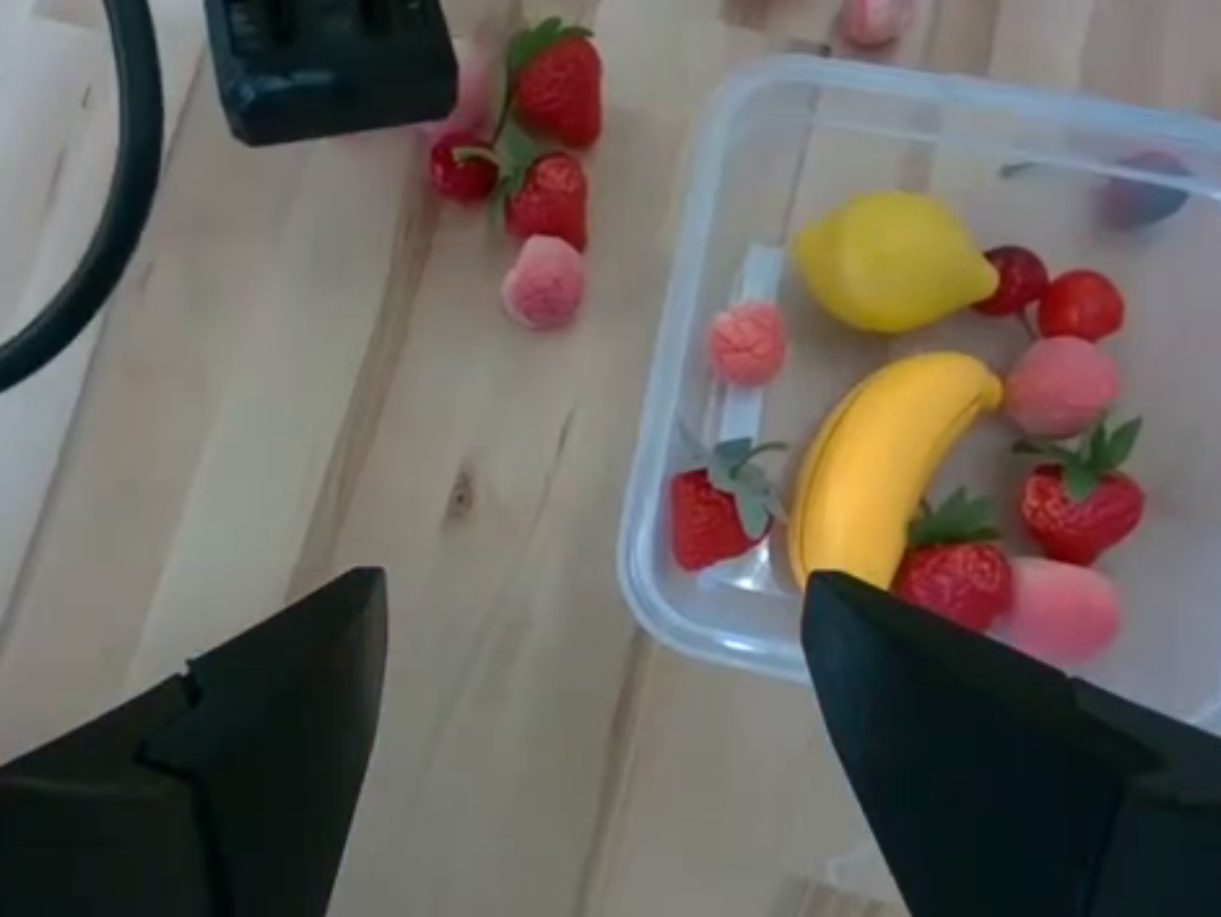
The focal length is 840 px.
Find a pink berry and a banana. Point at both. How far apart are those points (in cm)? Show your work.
Pink berry: at (1066, 375), depth: about 25.6 cm
Banana: at (892, 427), depth: about 25.1 cm
Gap in the image plane: about 5.8 cm
Depth gap = 25.6 - 25.1 = 0.5 cm
Total distance = sqrt(gap in the image plane^2 + depth gap^2) = sqrt(5.8^2 + 0.5^2) = 5.8 cm
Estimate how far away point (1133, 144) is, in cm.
29.7
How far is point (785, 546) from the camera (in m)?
0.276
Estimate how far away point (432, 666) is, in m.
0.276
